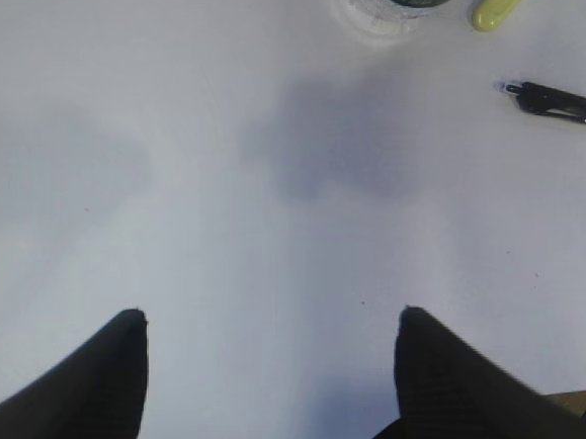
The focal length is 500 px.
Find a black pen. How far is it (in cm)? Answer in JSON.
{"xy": [546, 99], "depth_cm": 28.2}
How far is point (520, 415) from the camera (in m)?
0.07
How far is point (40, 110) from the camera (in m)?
0.26
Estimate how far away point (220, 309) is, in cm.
27.1
